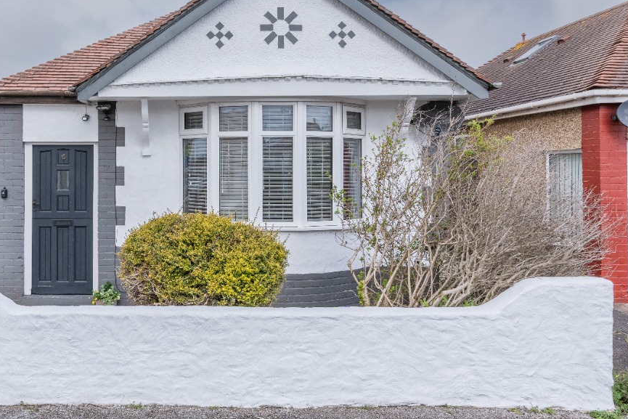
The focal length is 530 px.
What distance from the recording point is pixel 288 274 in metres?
7.38

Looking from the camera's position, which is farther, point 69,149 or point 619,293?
point 619,293

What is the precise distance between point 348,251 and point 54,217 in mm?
4447

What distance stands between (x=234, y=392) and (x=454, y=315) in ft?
6.56

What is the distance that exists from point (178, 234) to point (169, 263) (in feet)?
0.99

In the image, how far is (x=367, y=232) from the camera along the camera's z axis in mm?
6171

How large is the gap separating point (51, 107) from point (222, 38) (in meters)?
2.85

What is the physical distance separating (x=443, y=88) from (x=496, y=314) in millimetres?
3823

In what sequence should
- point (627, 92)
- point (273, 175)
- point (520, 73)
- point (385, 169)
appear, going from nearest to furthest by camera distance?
point (385, 169)
point (273, 175)
point (627, 92)
point (520, 73)

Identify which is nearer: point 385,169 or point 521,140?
point 385,169

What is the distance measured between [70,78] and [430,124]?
572 centimetres

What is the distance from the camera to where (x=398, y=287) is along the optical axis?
19.2ft

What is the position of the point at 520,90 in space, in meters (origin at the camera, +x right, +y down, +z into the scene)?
(4.30, -2.58, 11.95)

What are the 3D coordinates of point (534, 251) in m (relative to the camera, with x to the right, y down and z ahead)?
(2.41, 0.44, 6.45)

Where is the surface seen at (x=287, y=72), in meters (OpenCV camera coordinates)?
(-0.37, -1.87, 7.12)

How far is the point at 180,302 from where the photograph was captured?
16.1 feet

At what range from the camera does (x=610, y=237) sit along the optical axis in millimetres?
8635

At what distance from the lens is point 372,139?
650 cm

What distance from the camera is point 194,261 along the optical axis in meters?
4.96

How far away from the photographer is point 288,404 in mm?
4729

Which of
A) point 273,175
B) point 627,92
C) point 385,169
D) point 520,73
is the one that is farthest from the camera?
point 520,73

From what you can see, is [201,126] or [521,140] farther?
[521,140]

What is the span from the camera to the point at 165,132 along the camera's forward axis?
745 centimetres
